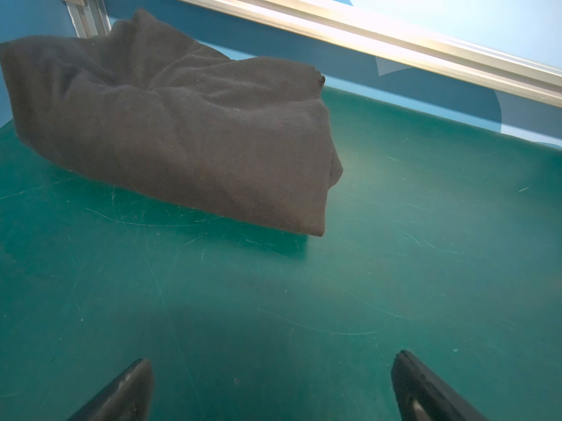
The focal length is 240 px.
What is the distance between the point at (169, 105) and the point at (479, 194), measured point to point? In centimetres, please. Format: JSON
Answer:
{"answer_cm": 33.0}
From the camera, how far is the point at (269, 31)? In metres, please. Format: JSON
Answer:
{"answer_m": 0.319}
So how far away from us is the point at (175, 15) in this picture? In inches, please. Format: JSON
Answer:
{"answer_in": 12.4}
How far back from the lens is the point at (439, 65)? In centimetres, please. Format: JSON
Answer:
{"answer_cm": 30.2}
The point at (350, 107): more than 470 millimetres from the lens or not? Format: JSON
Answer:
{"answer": false}
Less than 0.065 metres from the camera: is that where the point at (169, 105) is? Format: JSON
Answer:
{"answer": false}
